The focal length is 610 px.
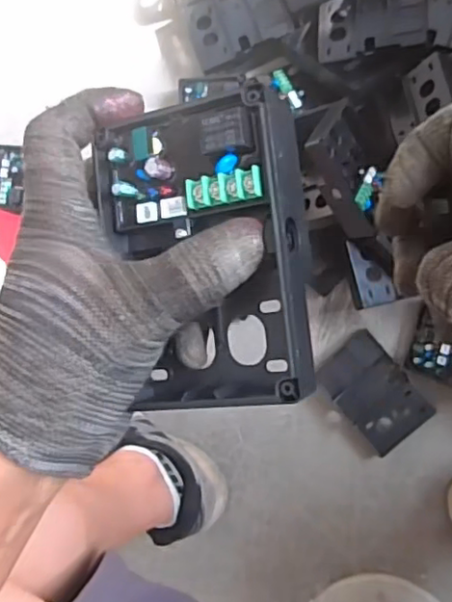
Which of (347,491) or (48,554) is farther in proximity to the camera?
(347,491)

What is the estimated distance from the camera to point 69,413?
0.752 ft

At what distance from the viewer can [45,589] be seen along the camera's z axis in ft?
1.488

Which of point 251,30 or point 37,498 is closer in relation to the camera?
point 37,498

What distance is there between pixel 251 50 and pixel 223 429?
46.1 centimetres

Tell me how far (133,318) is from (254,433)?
21.68 inches

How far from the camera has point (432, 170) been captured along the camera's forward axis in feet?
0.790

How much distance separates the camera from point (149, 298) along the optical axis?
0.229 m

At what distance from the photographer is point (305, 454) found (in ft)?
2.415

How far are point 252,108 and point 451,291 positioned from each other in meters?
0.104

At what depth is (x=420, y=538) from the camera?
0.704m

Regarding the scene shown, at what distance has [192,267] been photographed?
0.225 meters

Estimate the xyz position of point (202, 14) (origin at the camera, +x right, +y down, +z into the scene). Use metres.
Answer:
(-0.028, -0.350, 0.712)

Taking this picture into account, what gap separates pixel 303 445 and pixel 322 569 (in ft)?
0.464

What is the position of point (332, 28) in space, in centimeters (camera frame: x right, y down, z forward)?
(12.4, -31.7, 66.9)

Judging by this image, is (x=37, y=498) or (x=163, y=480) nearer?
(x=37, y=498)

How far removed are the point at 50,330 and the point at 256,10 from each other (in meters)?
0.602

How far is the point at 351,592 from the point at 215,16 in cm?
68.9

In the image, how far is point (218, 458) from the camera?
76.3 cm

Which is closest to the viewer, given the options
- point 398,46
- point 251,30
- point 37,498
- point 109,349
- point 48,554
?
point 109,349

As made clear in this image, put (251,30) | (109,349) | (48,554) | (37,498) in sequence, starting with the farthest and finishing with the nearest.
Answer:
(251,30)
(48,554)
(37,498)
(109,349)

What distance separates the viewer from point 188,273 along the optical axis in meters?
0.225

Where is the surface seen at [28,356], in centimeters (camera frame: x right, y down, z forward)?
(-7.1, 1.9, 22.7)
